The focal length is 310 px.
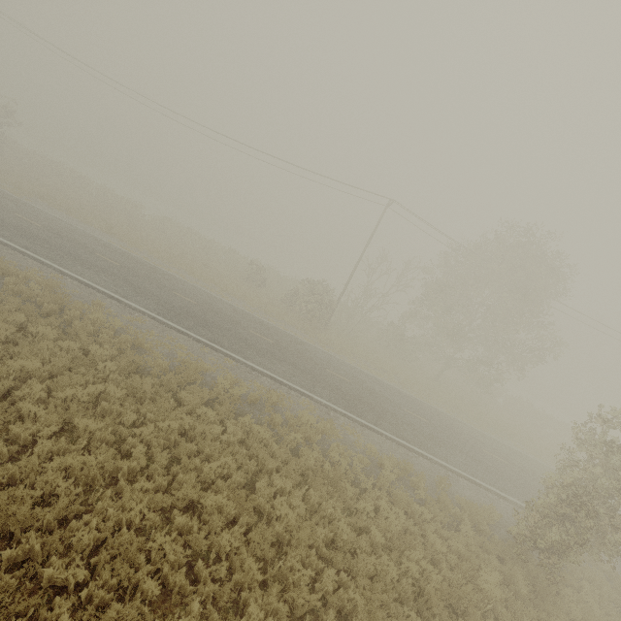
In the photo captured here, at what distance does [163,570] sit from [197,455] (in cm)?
313

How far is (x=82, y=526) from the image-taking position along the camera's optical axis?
555 cm

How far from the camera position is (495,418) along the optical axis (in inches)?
999

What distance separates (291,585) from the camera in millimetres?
6355

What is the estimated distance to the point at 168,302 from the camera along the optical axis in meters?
16.4

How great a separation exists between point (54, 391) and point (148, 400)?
227cm

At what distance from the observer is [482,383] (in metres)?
26.7

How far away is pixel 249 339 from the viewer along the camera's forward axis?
1686cm

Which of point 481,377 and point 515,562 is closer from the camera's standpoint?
point 515,562

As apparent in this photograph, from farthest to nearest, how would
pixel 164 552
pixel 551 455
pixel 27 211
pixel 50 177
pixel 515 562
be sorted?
1. pixel 50 177
2. pixel 551 455
3. pixel 27 211
4. pixel 515 562
5. pixel 164 552

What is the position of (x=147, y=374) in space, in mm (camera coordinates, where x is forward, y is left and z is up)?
(10766, 5669, -2204)

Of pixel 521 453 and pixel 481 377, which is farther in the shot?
pixel 481 377

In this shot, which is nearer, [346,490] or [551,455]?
[346,490]

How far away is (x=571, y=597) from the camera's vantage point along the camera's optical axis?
961 centimetres

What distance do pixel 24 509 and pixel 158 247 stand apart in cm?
2206

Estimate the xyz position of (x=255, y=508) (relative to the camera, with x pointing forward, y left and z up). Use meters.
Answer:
(7.95, 1.40, -5.08)

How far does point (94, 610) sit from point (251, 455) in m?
5.17

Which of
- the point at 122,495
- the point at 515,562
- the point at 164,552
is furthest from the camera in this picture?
the point at 515,562

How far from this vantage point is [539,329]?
888 inches

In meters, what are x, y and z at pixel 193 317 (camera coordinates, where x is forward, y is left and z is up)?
(16.08, 6.05, -0.38)

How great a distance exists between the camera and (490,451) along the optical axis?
18.0 m

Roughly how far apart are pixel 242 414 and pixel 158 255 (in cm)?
1826
